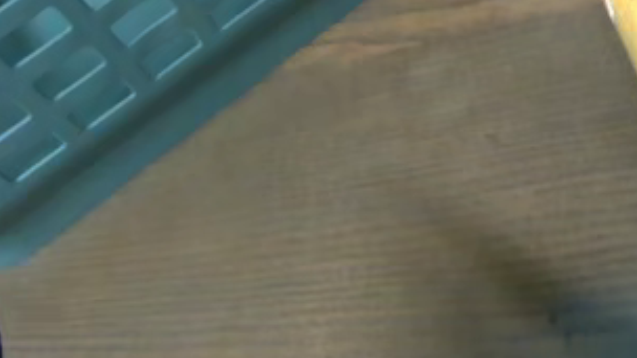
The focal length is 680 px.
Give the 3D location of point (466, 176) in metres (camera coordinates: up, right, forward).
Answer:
(0.001, 0.059, 0.267)

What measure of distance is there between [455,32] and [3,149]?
0.205 meters

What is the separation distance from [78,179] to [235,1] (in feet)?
0.371

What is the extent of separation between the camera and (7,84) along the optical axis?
28.0 centimetres

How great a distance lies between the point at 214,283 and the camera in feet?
0.947

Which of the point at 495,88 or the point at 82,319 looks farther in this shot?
the point at 82,319

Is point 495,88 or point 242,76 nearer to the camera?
point 495,88

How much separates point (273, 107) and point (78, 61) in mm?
91

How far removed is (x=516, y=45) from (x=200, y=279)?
0.556 feet

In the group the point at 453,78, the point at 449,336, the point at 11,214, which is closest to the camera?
the point at 449,336

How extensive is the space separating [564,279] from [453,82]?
106 mm

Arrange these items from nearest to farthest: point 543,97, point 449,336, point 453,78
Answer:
point 449,336
point 543,97
point 453,78

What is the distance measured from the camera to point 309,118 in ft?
1.055

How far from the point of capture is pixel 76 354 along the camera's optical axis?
299 millimetres

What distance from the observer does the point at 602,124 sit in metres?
0.253

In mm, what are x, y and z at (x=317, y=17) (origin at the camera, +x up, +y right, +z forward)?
(82, 0, 342)

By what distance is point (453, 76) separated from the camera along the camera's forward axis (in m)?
0.298

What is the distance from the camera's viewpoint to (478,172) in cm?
26.5

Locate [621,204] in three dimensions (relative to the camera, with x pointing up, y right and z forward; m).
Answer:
(-0.009, 0.107, 0.232)

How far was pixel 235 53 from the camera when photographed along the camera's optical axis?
1.089 ft

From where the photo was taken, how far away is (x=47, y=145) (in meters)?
0.317

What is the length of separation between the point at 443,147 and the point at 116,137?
6.07 inches

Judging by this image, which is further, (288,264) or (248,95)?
(248,95)
